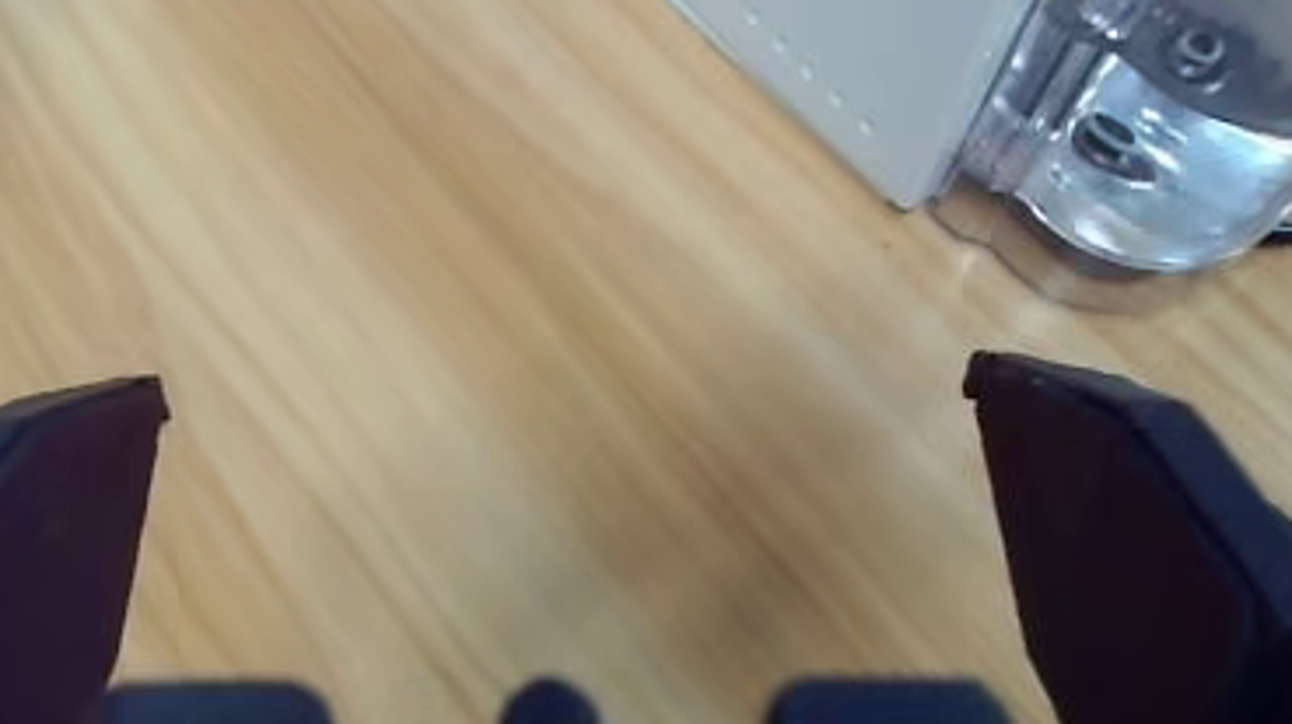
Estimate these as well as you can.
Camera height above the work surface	10.4 inches
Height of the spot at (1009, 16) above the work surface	3.1 inches
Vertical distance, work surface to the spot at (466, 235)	0.0 inches
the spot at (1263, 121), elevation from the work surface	3.2 inches
